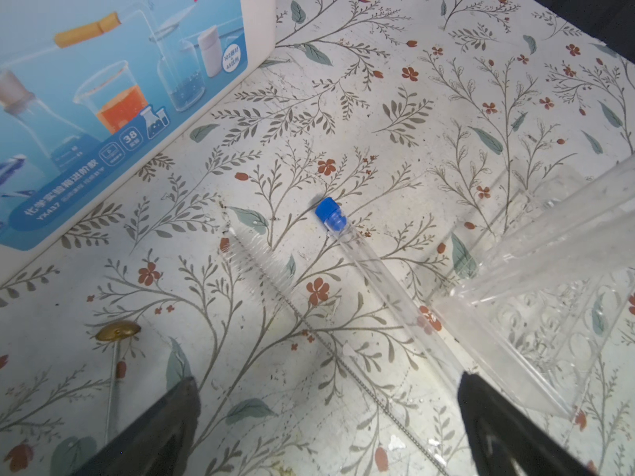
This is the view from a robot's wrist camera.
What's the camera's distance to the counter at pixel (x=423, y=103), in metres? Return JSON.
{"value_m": 0.236}
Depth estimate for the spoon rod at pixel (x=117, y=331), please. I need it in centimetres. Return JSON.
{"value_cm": 15.4}
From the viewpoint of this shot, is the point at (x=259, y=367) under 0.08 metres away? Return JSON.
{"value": false}
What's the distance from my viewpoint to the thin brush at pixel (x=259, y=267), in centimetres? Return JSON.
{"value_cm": 17.8}
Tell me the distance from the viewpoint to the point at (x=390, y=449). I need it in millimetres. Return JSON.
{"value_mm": 149}
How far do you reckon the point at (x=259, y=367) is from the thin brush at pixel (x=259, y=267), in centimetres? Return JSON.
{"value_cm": 5.6}
